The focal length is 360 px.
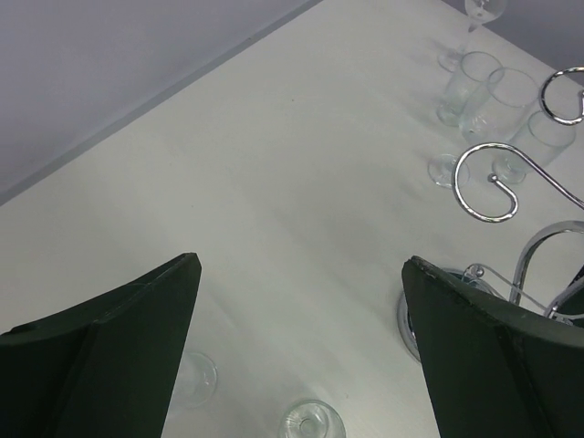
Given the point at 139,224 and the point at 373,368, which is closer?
the point at 373,368

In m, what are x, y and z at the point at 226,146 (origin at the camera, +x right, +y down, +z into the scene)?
(-0.122, -0.128, 0.623)

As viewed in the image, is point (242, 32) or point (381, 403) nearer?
point (381, 403)

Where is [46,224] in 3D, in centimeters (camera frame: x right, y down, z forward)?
(-39.7, 0.7, 56.0)

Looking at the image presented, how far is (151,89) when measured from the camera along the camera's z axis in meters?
0.666

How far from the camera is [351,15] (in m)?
0.763

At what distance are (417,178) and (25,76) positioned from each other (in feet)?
2.014

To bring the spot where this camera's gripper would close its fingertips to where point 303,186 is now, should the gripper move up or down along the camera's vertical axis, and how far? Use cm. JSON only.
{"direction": "up", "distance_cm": 7.4}

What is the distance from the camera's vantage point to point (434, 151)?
2.046 feet

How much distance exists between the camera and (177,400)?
461 mm

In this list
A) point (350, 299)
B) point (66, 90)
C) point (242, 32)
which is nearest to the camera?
point (350, 299)

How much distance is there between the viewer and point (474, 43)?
0.733m

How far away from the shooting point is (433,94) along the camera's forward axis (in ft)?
2.216

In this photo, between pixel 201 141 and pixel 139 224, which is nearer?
pixel 139 224

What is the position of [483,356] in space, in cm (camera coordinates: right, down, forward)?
(4.4, 3.2, 8.3)

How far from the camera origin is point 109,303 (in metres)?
0.093

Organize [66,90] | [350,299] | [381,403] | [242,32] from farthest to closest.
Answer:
[242,32] > [66,90] > [350,299] > [381,403]

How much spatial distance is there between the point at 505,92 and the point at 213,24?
52.2cm

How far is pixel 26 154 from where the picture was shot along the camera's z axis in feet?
1.908

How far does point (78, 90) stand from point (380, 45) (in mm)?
569

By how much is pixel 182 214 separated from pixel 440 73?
1.831 feet

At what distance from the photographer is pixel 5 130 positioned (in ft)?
1.747

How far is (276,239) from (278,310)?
0.357 ft

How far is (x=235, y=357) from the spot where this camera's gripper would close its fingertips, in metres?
0.384

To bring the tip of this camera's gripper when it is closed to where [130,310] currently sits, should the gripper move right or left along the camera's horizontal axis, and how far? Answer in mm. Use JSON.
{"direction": "left", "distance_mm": 44}

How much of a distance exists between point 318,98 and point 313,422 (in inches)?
20.96

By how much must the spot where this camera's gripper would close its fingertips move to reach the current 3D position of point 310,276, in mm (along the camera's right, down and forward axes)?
(20, 65, 382)
